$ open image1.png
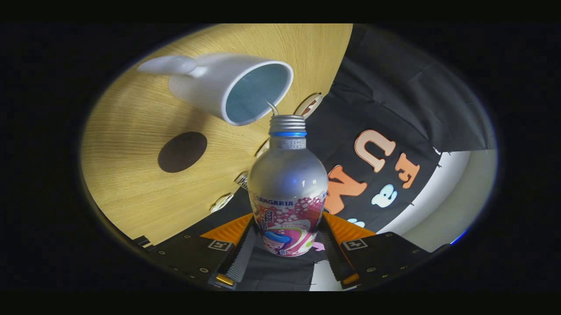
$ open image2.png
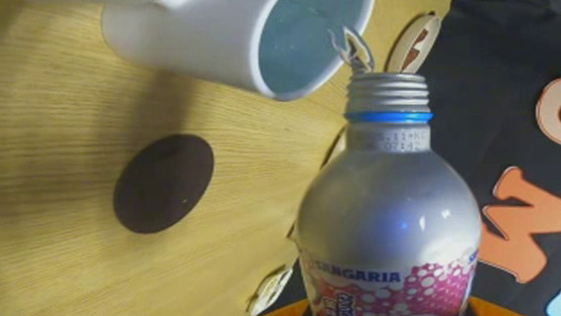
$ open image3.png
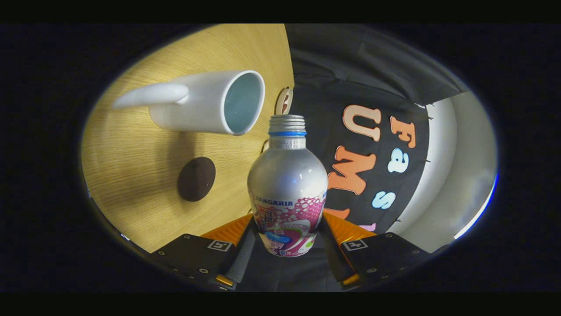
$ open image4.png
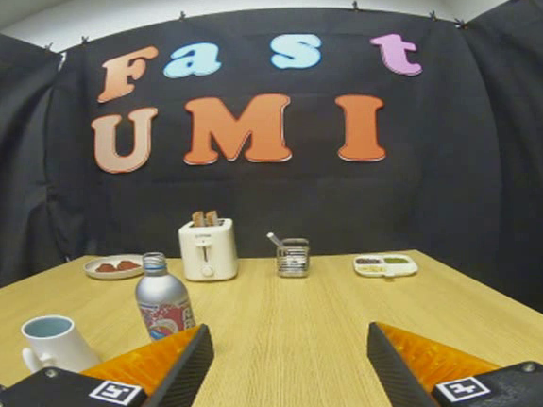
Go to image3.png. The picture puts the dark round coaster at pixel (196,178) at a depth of 23.4cm.
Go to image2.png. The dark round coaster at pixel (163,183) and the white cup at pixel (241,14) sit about 20.5cm from each other.
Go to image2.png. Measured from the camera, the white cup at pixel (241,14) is 9.5cm away.
